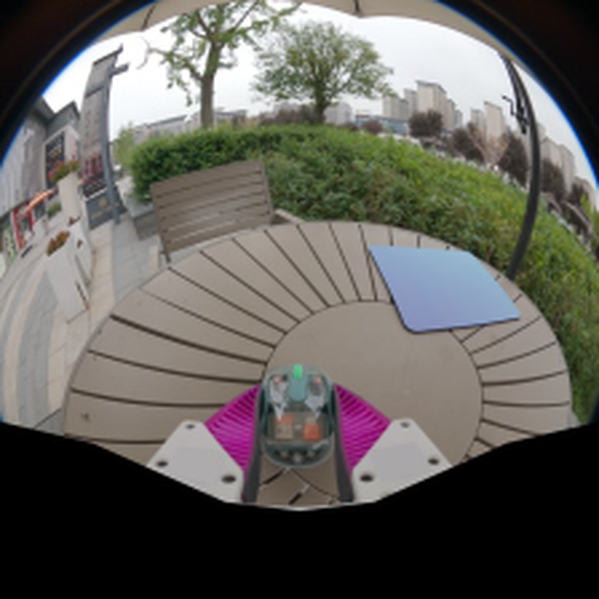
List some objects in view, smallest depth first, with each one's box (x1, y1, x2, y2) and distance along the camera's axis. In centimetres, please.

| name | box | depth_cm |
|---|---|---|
| blue mouse pad | [369, 246, 519, 332] | 31.8 |
| brown wooden chair | [150, 160, 294, 262] | 82.0 |
| green tree | [409, 110, 441, 139] | 343.6 |
| green tree | [364, 118, 385, 136] | 425.6 |

